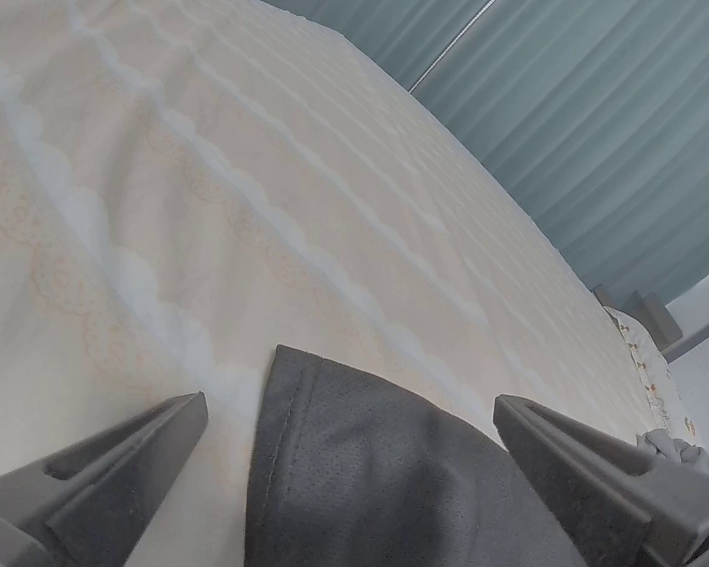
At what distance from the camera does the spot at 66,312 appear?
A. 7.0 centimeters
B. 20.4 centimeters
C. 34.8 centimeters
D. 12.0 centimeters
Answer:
A. 7.0 centimeters
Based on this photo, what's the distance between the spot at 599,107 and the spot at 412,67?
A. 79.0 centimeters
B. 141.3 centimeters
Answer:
A. 79.0 centimeters
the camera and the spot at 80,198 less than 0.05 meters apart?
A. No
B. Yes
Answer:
A. No
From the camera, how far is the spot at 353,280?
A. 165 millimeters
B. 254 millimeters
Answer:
A. 165 millimeters
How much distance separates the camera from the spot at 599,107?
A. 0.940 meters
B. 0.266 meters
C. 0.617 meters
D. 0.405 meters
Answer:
A. 0.940 meters
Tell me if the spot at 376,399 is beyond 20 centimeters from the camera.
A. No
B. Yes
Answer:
A. No
